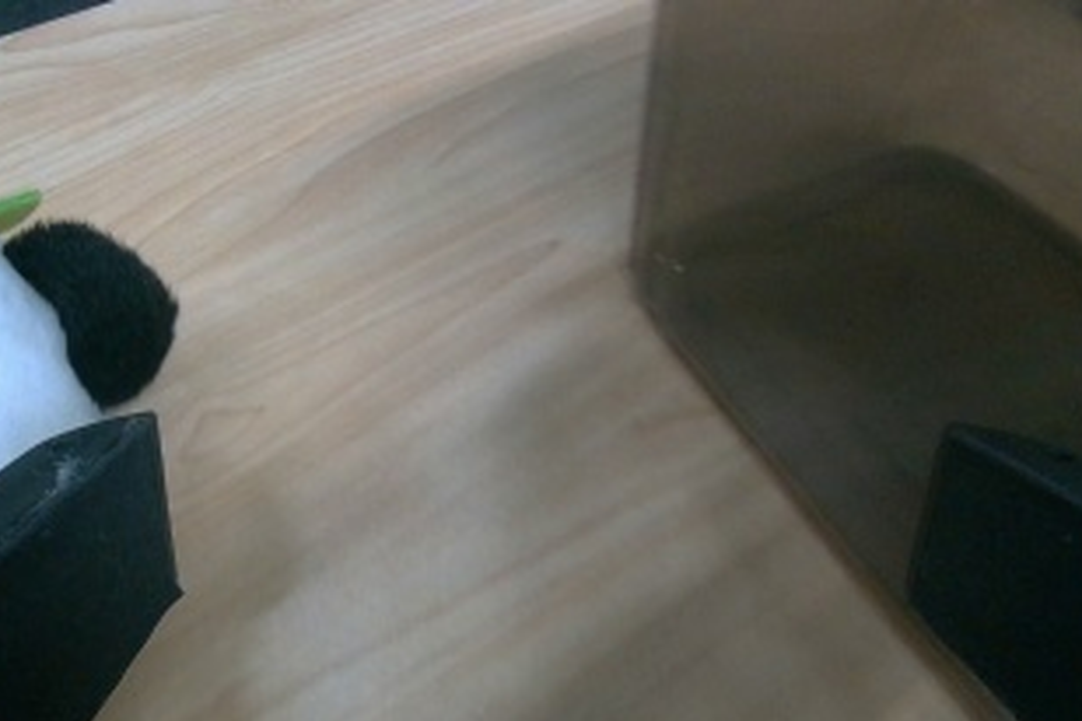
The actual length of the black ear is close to three centimetres.
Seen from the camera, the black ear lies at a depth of twelve centimetres.
